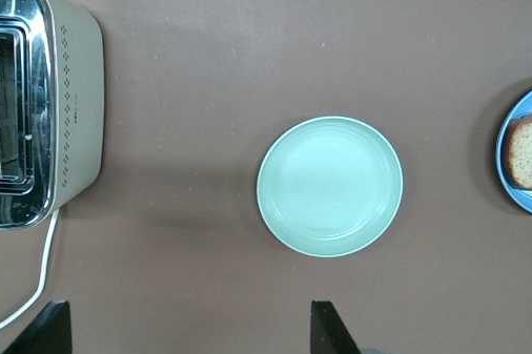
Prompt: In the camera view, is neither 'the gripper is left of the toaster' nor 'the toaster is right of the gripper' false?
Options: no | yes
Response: no

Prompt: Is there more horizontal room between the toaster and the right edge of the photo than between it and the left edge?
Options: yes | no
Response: yes

